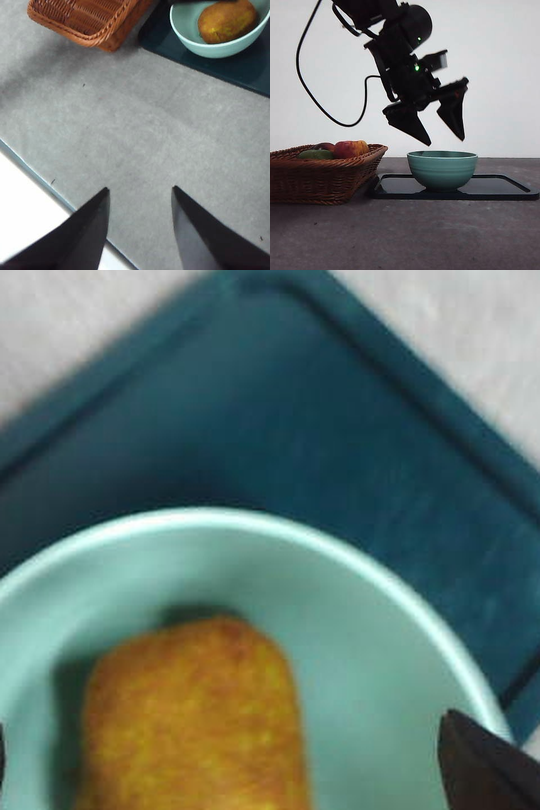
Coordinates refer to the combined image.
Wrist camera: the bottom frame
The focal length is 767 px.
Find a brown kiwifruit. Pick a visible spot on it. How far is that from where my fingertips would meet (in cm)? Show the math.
Where the fingertips would meet: at (230, 736), depth ≈ 12.3 cm
Brown kiwifruit: at (197, 783), depth ≈ 15.7 cm
Forward = object depth - fingertip depth = 15.7 - 12.3 = 3.4 cm
Right of the fingertips ≈ -0.7 cm
Down from the fingertips ≈ 1.8 cm
Distance = √(forward² + right² + down²) = √(3.4² + (-0.7)² + 1.8²) = 3.9 cm
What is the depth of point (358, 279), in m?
0.260
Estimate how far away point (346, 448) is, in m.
0.236
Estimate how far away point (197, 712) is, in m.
0.165
